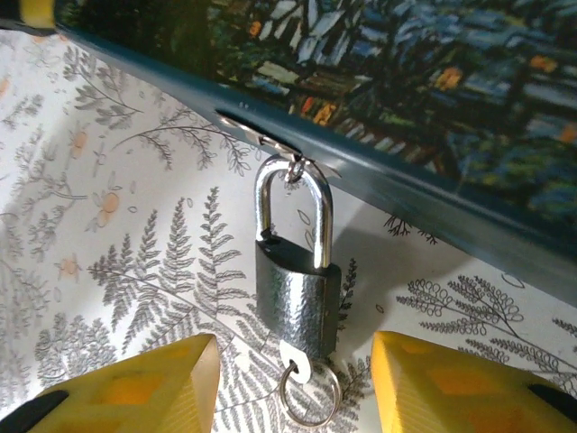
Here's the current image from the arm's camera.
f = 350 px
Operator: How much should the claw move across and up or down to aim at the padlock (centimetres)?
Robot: right: 0.1 / up: 1.5
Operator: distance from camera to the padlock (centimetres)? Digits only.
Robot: 9.7
